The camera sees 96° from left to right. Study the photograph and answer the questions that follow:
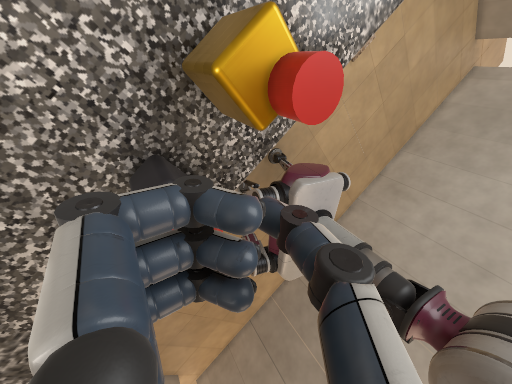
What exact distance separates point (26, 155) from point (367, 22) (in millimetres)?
367

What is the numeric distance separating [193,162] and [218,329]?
2.077 metres

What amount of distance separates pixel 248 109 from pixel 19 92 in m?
0.156

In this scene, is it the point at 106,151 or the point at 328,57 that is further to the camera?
the point at 106,151

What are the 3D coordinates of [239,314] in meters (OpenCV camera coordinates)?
(-0.143, 1.063, 1.986)

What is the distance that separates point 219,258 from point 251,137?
19.3 cm

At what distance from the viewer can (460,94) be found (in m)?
2.061

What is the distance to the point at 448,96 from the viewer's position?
6.944 feet

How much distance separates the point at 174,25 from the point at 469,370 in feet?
2.309

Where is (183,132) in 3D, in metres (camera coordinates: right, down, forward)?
(-0.071, -0.058, 0.223)

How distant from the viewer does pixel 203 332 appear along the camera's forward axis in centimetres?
183.8

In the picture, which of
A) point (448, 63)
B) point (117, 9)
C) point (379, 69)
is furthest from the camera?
point (448, 63)

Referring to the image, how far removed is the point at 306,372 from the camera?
65.30 inches

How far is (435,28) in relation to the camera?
1627 millimetres

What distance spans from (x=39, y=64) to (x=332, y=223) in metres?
0.869

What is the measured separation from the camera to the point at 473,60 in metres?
2.076

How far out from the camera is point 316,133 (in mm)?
1496

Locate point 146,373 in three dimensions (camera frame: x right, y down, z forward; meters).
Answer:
(-0.018, 0.030, 0.038)

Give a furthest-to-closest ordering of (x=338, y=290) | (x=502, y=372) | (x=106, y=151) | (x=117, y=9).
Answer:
(x=502, y=372) > (x=106, y=151) > (x=117, y=9) > (x=338, y=290)

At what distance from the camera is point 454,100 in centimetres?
206.5

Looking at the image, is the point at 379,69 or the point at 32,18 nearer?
the point at 32,18

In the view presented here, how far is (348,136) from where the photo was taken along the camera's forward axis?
5.480ft

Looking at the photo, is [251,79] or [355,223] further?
[355,223]
